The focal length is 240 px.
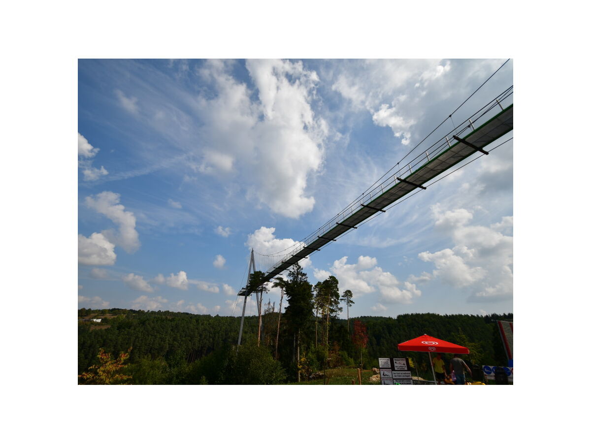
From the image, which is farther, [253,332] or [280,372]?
[253,332]

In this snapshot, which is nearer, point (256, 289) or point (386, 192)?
point (386, 192)

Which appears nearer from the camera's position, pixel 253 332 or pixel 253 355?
pixel 253 355

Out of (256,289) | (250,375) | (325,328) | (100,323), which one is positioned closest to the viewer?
(250,375)

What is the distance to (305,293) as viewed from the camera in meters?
33.3

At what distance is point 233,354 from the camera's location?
25.3 metres

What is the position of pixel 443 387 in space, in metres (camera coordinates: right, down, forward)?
(5.14, 5.74, 8.20)

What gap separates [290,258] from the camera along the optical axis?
924 inches

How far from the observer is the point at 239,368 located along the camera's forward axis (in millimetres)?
22641

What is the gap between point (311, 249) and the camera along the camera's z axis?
69.4 ft

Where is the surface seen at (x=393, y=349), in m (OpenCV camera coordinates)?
(29.08, 37.97, 70.06)

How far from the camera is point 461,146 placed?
10695 millimetres

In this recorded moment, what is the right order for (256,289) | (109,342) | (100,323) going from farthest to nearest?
(100,323)
(109,342)
(256,289)

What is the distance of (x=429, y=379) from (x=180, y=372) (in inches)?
1283

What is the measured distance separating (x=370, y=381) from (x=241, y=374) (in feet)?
38.1

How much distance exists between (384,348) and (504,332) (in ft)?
210

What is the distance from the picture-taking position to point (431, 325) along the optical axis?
2948 inches

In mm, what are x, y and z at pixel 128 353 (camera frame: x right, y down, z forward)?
(-19094, 15101, 27031)

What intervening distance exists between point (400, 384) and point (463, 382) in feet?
8.28

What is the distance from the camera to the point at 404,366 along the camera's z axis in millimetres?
10367

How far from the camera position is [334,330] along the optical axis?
44.9 m

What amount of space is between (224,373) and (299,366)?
8436 mm

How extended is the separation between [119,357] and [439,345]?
28.9 m
